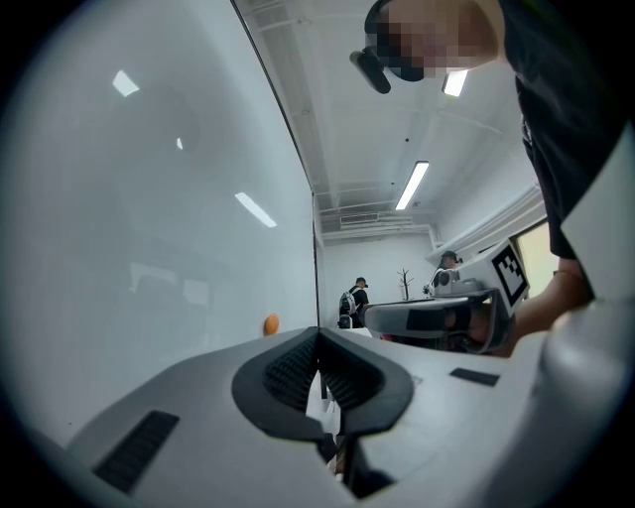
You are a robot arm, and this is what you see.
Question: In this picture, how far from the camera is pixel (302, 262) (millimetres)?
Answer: I'd estimate 409 millimetres.

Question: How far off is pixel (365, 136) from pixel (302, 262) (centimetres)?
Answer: About 264.5 centimetres.

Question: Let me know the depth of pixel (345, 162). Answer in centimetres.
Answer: It's roughly 254.9 centimetres from the lens.

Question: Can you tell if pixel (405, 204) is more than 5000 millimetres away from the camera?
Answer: no

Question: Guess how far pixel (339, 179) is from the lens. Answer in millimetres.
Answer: Pixel (339, 179) sits about 2981 millimetres away.

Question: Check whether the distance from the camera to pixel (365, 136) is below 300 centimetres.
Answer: yes

